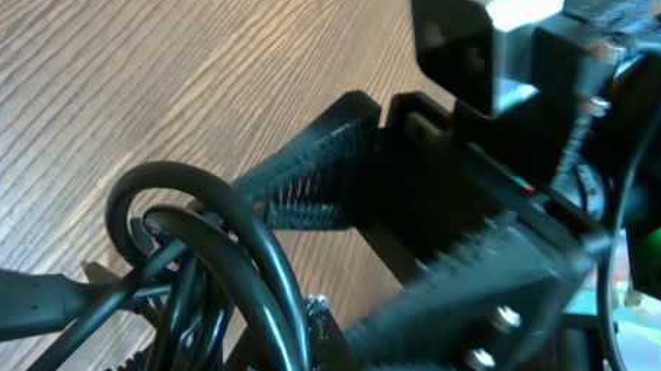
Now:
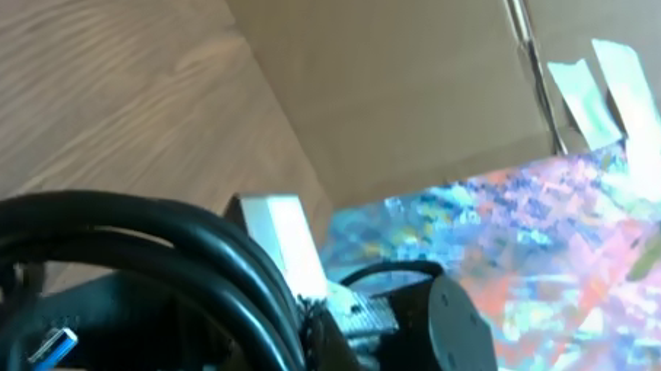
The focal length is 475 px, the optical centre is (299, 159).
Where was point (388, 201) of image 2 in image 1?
hidden
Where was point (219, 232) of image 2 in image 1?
on the gripper
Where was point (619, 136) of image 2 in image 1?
out of view
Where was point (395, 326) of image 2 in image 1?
moved
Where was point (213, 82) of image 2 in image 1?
out of view
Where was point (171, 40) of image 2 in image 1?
out of view
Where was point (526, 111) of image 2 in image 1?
out of view
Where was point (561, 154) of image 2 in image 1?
out of view
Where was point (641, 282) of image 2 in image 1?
out of view
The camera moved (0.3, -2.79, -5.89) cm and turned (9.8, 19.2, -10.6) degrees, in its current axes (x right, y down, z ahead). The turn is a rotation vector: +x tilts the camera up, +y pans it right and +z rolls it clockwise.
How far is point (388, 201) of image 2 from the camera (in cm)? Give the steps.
Same point in image 1: hidden, so can't triangulate
Depth by eye ≈ 100.2 cm
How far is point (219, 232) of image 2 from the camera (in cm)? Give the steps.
Same point in image 1: it moves with the camera, so can't triangulate
Depth by eye ≈ 8.3 cm
